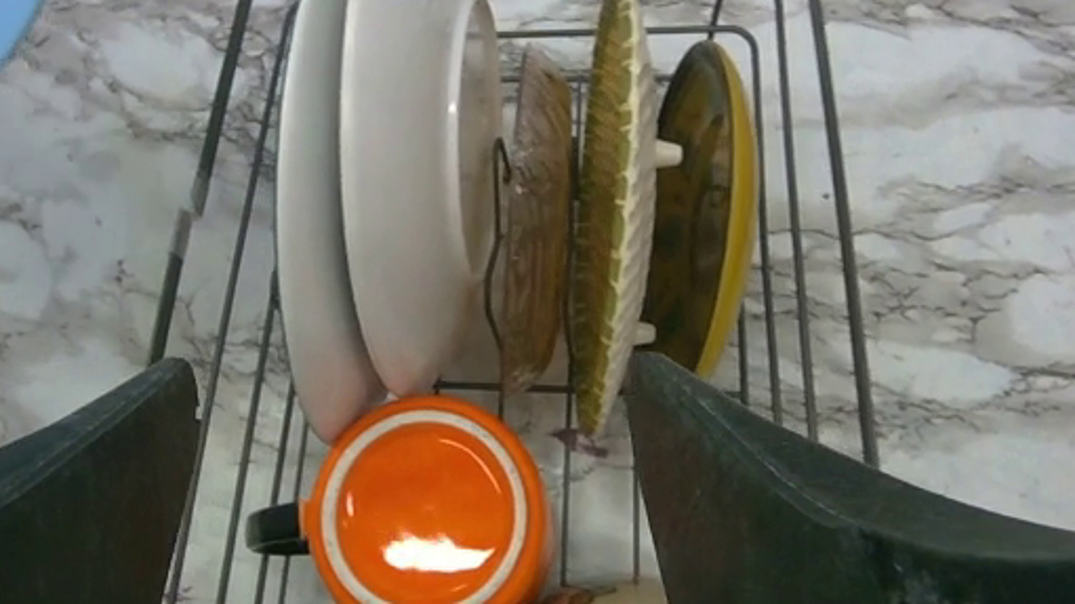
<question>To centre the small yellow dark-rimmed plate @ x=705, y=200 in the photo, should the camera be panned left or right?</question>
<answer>right</answer>
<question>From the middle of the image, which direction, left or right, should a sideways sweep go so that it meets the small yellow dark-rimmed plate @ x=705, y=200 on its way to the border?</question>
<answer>right</answer>
